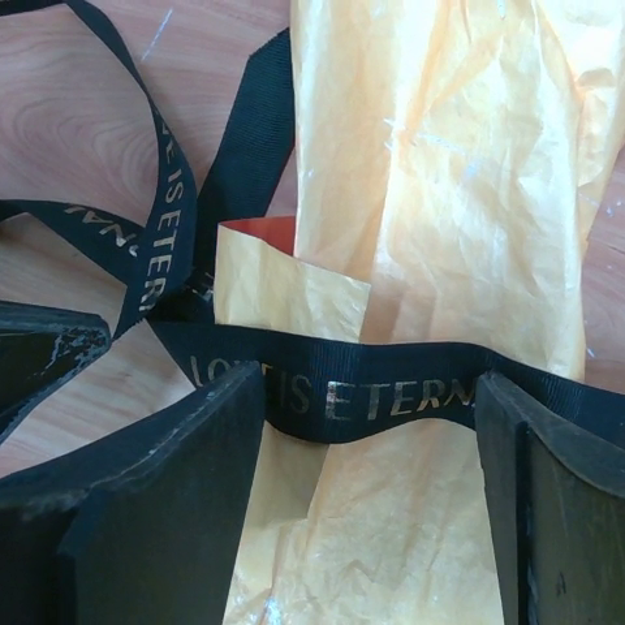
In the frame, is the paper at pixel (474, 103) right or left of the jaws? Answer: right
Taking the black strap at pixel (348, 389) as the reference point, is the paper at pixel (474, 103) to the right or to the left in the picture? Answer: right
Take the paper at pixel (474, 103) as the reference point: in the frame, is the black strap at pixel (348, 389) up or down from it? Answer: down
